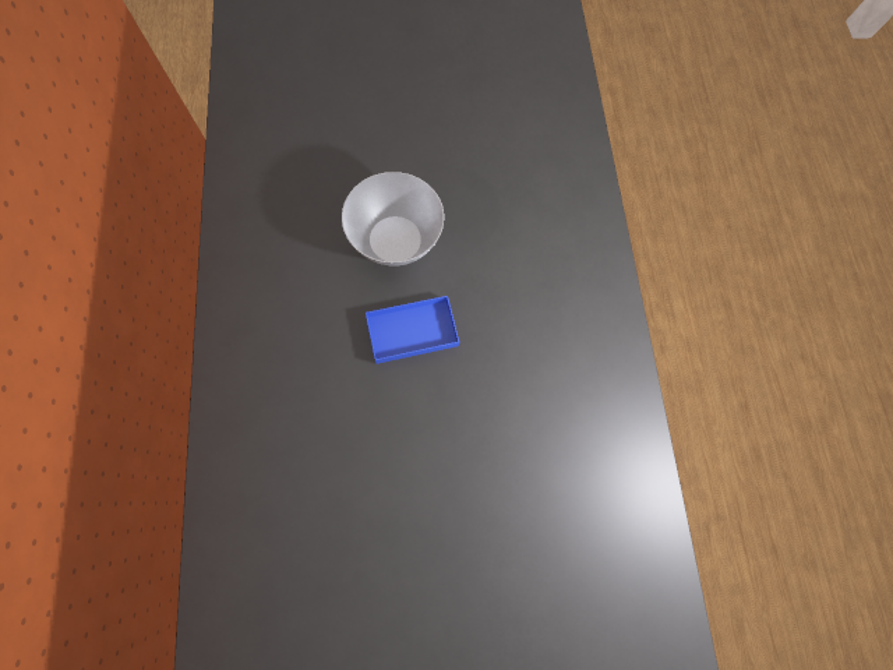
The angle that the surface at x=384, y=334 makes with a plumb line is 90°.
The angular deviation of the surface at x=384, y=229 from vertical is 89°.
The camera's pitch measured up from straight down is 17°.
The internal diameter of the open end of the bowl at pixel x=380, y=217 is 14 cm.
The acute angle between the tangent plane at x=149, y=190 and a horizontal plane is 90°.
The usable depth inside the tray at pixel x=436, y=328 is 2 cm.
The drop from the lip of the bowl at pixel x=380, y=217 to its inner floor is 7 cm.
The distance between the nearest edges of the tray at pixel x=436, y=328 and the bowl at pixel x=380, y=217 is 6 cm.
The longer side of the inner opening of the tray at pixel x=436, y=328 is 12 cm.
